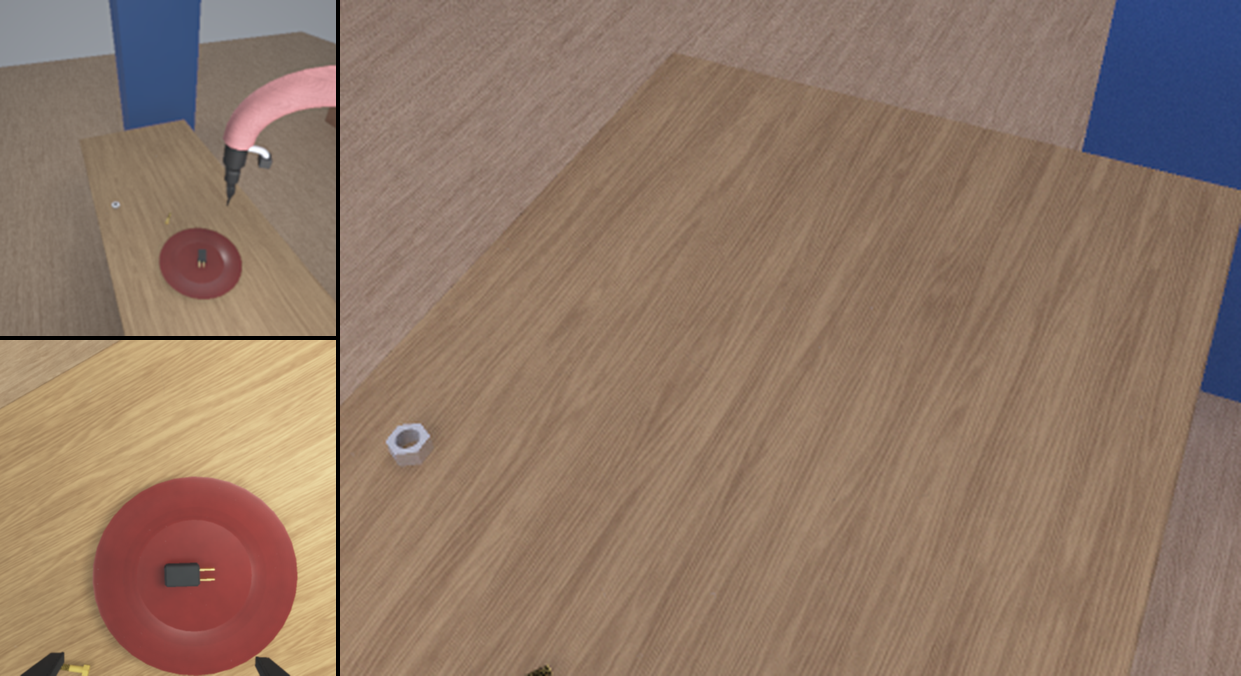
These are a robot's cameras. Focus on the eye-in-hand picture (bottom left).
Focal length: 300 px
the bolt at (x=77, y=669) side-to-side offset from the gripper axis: left 11.3 cm
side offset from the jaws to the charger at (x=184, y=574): right 2.5 cm
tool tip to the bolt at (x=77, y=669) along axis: 25.8 cm
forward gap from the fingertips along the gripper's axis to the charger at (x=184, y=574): 24.2 cm
